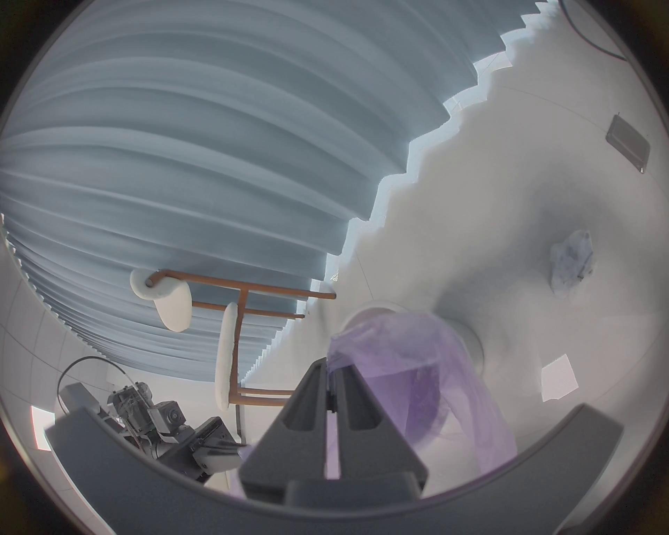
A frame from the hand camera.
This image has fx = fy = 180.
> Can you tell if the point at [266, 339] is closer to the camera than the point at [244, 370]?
Yes
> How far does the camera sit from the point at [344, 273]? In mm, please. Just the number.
772
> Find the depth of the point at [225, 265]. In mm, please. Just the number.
740
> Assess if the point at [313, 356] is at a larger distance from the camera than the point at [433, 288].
Yes
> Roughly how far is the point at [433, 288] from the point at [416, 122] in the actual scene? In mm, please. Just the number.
500
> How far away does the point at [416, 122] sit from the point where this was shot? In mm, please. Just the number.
434
